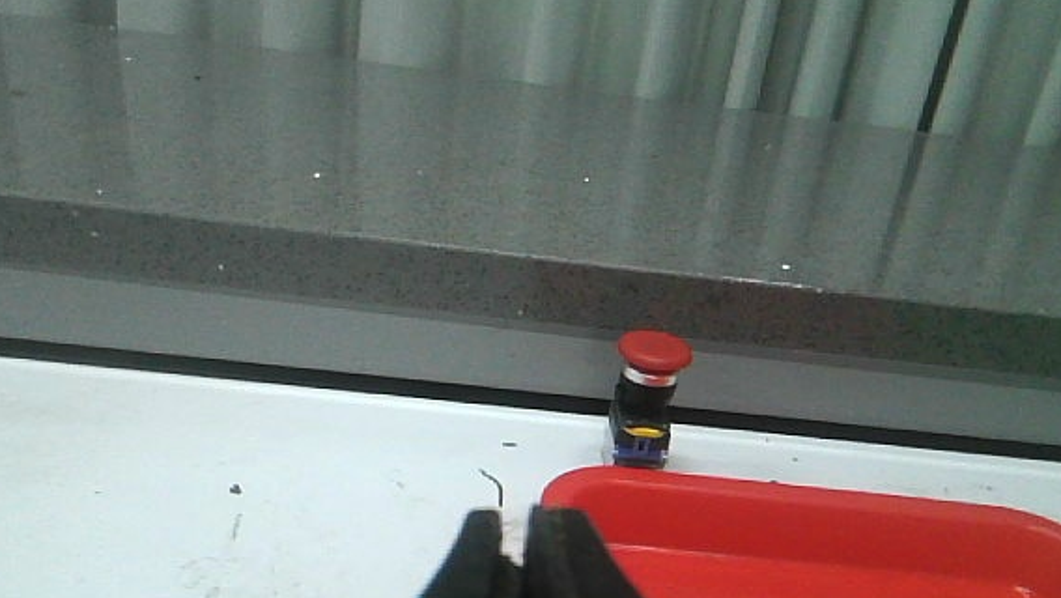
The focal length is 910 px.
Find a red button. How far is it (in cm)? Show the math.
Position in the image: (654, 352)
Edge pixels: (621, 352), (692, 352)
Apparent size = 692 - 621 = 71 px
Real size ≈ 3.6 cm
Depth = focal length × real size / apparent size = 910 × 3.6 / 71 = 46.1 cm
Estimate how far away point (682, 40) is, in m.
1.135
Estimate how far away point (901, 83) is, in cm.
115.2
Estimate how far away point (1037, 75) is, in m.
1.146
